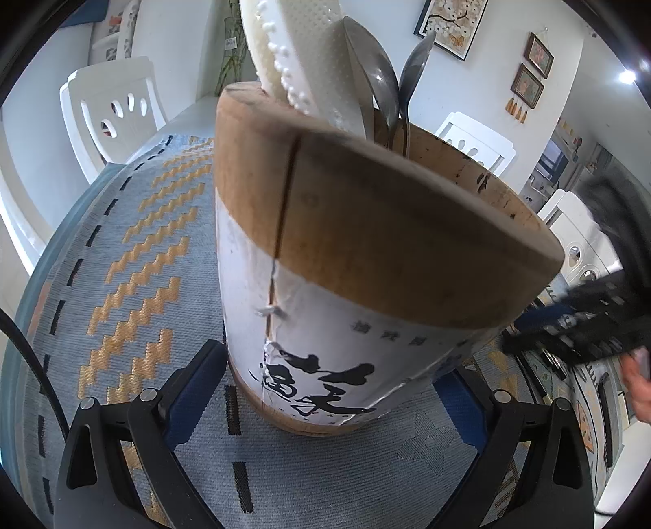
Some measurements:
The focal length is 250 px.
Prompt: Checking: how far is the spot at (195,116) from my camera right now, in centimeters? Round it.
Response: 41 centimeters

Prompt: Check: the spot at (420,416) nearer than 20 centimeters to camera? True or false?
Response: true

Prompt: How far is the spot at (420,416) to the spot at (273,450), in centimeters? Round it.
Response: 8 centimeters

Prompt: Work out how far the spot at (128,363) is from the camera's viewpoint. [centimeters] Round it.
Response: 9 centimeters

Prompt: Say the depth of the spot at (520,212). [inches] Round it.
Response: 3 inches

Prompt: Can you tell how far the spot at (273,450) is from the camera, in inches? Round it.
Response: 4 inches

